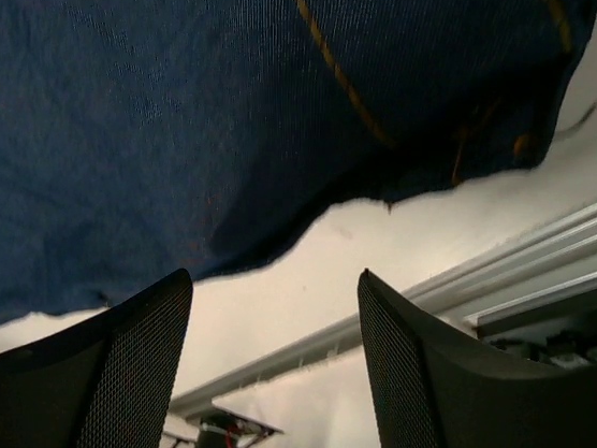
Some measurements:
camera to point (226,94) distance pls 130 mm.
Checking: how far is point (552,314) from point (331,385)? 226 mm.
Estimate how far from the lens point (201,437) is. 622 mm.
Between point (567,202) and point (201,437), how far is it? 619 mm.
Could you estimate how far point (552,314) is from the camera? 216 mm.
Which one is deeper in the image, point (229,316) or point (319,415)? Point (319,415).
please estimate depth for point (331,385) 389 mm.
Tell me the distance between point (319,415) and point (229,316). 227 mm.
